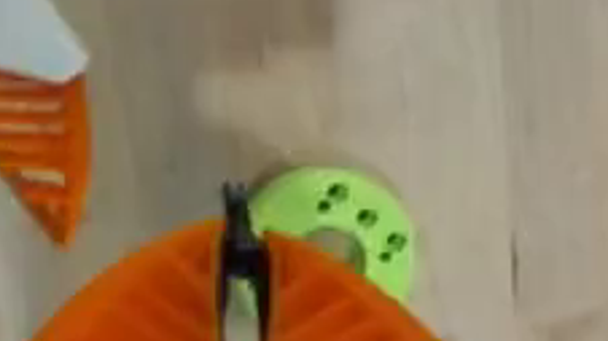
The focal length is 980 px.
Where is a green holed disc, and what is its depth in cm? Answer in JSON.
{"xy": [326, 205], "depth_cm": 46.3}
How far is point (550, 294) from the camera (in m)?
0.506
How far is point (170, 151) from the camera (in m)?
0.463
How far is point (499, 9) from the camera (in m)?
0.466
